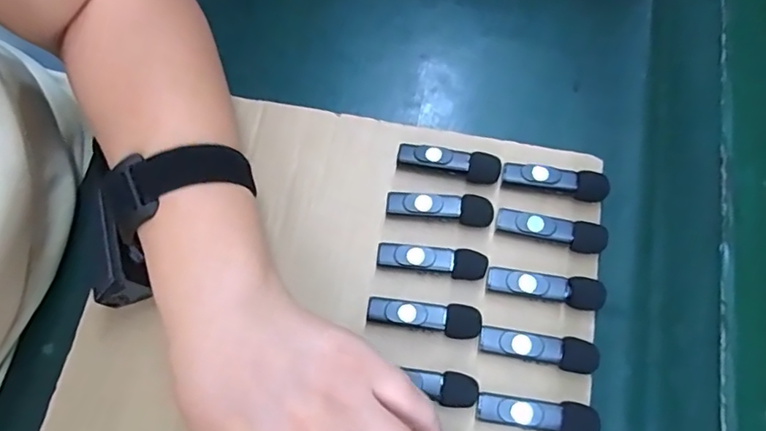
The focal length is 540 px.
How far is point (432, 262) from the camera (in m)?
0.315
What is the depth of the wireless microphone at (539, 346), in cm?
30.6
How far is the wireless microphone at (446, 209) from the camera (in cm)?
33.2
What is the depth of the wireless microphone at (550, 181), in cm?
33.9
